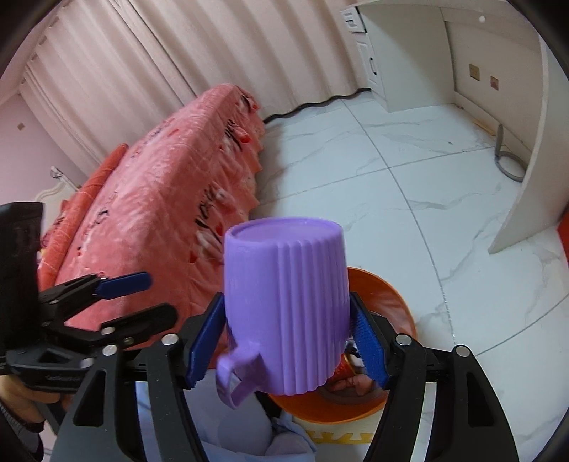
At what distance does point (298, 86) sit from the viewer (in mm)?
1320

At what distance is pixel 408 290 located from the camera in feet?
1.820

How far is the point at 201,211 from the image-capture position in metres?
0.569

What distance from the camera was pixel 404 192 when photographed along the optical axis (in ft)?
2.423

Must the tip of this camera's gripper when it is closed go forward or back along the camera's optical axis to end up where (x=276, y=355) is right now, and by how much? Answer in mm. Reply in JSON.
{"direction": "back", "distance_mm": 47}

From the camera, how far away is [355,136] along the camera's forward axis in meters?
1.049

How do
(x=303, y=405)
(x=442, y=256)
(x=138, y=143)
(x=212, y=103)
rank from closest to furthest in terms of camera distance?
(x=303, y=405) < (x=442, y=256) < (x=212, y=103) < (x=138, y=143)

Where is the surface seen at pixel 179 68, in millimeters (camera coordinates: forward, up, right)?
(1031, 1193, -712)

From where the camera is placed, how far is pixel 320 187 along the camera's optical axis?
36.82 inches

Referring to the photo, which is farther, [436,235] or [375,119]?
[375,119]

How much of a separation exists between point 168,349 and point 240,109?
3.879 feet

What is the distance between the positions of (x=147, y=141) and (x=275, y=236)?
1248mm

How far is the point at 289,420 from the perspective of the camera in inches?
15.82

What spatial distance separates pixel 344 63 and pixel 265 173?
1033mm

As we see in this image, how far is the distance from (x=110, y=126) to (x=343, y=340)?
232.9cm

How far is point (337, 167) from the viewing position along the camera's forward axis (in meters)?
0.963

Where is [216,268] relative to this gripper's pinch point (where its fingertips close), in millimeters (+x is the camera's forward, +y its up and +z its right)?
(448, -37, -184)

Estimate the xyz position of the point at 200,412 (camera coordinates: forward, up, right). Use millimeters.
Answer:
(243, -262, -127)

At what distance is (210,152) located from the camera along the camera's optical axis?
663 mm

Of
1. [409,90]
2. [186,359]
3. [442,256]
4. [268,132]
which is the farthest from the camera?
[268,132]

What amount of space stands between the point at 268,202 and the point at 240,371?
0.966m

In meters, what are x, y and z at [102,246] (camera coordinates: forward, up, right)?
(0.364, -0.011, -0.399)

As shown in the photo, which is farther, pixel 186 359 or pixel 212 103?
pixel 212 103

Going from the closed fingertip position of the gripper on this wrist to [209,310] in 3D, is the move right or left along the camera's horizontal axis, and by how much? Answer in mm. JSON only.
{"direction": "left", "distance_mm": 36}

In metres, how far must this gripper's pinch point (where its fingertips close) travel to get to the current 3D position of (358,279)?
0.207

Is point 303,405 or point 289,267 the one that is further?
point 303,405

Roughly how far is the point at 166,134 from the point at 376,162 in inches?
35.28
